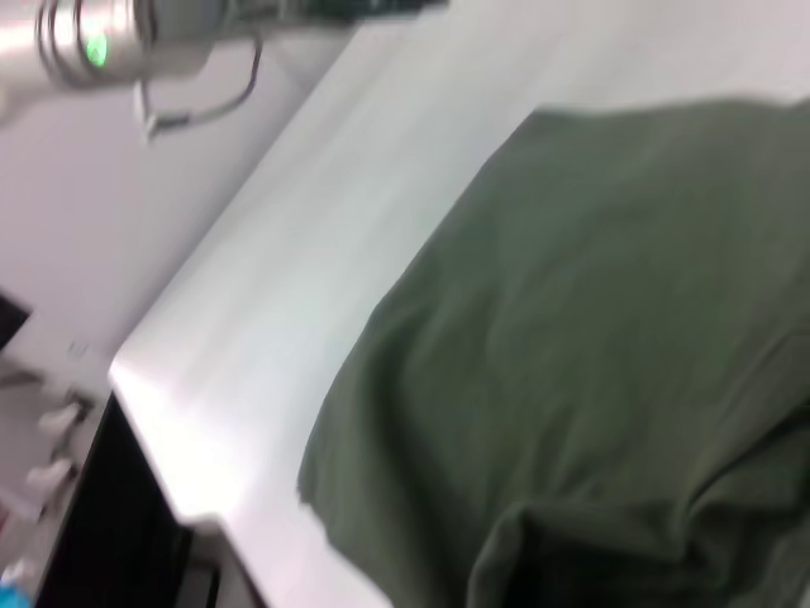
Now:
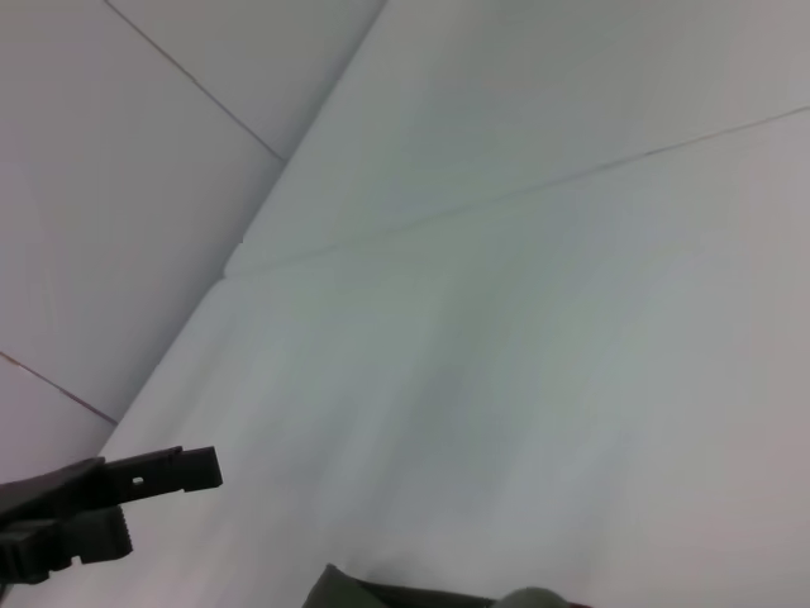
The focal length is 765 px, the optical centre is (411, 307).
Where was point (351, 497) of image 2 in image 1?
[536, 103]
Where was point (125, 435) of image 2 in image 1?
[318, 105]
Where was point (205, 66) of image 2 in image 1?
out of view
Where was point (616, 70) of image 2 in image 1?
out of view
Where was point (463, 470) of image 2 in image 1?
[650, 63]
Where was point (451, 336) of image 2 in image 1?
out of view
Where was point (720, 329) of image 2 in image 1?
out of view
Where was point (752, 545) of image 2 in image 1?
out of view
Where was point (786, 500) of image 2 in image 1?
out of view
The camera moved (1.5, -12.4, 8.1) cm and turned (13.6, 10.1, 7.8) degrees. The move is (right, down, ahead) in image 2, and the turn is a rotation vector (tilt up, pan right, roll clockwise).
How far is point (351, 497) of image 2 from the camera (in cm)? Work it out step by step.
In image 1: (536, 103)
Lens distortion: small
Corrected for the turn = (536, 103) rotated by (-13.6, -10.1, -7.8) degrees = (383, 285)
Parallax in y = 285 - 497 = -212 px
Pixels from centre = 285 - 307 = -22 px
Depth = (focal length * move down - pixels from centre * move ahead) / parallax = (765 * (-12.4) - (-22) * 8.1) / (-212) = (-9486 - (-178.2)) / (-212) = -9307.8 / (-212) = 43.9 cm
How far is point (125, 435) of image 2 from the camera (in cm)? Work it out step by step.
In image 1: (318, 105)
Lens distortion: small
Corrected for the turn = (318, 105) rotated by (-13.6, -10.1, -7.8) degrees = (167, 311)
Parallax in y = 311 - 435 = -124 px
Pixels from centre = 311 - 307 = 4 px
Depth = (focal length * move down - pixels from centre * move ahead) / parallax = (765 * (-12.4) - 4 * 8.1) / (-124) = (-9486 - 32.4) / (-124) = -9518.4 / (-124) = 76.8 cm
